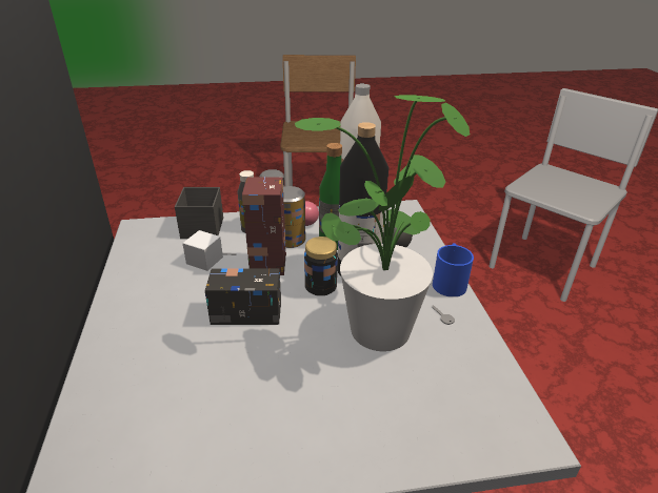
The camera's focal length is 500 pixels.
how far past the point at 92,449 is the point at 318,140, depth-wise 215.7 cm.
Which of the cube seen at 202,250 and the box seen at 243,296 is at the greater distance from the camera? It would be the cube.
depth of the mug seen at 452,274 It's roughly 94.4 cm from the lens.
The point at 216,253: less than 200 cm from camera? Answer yes or no. yes
checking depth order, the point at 97,226 or the point at 268,189 nearer the camera? The closer one is the point at 268,189.
Between the jar seen at 320,266 and the point at 235,219, which is at greater depth? Probably the point at 235,219.
